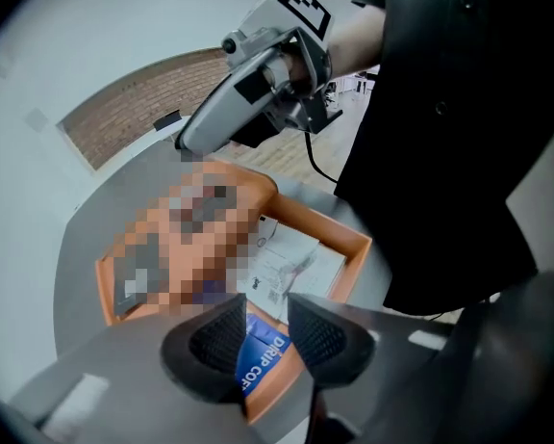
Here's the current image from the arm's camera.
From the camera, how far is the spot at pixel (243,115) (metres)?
0.088 m.
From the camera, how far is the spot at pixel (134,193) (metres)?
0.326 m.
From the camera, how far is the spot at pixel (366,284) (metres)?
0.154 m.
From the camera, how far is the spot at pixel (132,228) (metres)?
0.144 m.
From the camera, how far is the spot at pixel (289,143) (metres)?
1.785 m.
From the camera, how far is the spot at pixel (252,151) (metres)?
1.753 m.
